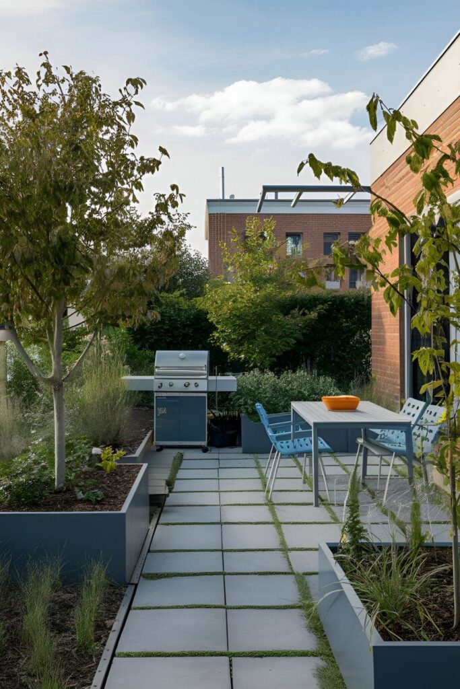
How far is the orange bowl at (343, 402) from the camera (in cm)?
615.6
